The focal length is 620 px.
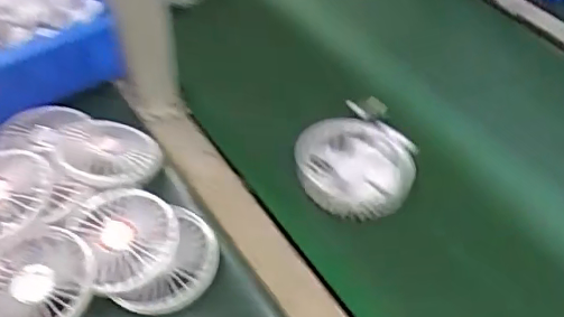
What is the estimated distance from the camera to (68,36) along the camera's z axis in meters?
0.588

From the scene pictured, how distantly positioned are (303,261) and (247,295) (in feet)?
0.193

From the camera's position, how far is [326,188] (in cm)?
52.8

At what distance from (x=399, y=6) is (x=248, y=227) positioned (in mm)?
717

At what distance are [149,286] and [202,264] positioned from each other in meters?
0.043

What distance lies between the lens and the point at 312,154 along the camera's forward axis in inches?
22.05

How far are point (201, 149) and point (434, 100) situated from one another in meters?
0.291

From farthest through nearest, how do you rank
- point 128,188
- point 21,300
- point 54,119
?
point 54,119
point 128,188
point 21,300

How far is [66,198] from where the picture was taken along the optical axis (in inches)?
19.78

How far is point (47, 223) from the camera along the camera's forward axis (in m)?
0.484

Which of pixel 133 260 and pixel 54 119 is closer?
pixel 133 260

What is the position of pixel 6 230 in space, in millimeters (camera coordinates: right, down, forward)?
(-217, 56, 483)

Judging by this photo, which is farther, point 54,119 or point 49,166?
point 54,119

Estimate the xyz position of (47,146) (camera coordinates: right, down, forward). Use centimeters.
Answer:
(-21.3, -1.1, 56.1)

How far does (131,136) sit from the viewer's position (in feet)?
1.903

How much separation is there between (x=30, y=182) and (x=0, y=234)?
0.158 feet

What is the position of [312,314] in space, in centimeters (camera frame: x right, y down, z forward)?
(2.3, 11.8, 47.0)

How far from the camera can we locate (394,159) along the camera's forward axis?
0.551 m

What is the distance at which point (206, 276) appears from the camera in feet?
1.548

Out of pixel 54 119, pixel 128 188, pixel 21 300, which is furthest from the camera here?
pixel 54 119

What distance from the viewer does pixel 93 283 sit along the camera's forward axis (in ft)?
1.492

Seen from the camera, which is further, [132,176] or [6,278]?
[132,176]

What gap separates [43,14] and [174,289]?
13.13 inches
